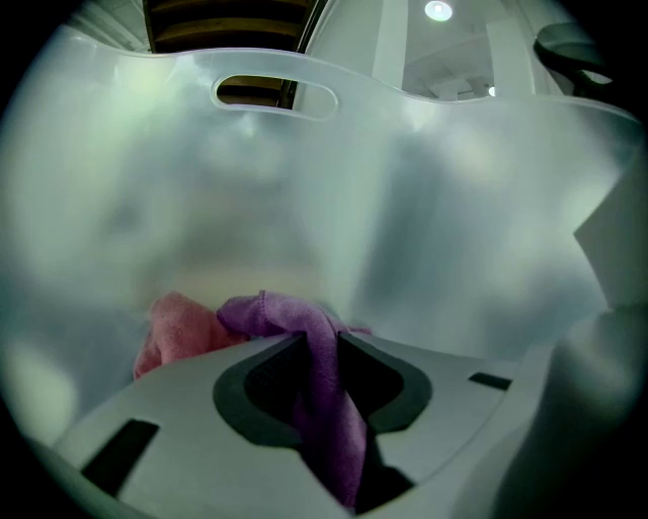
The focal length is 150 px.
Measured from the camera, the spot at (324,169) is 24 cm away.
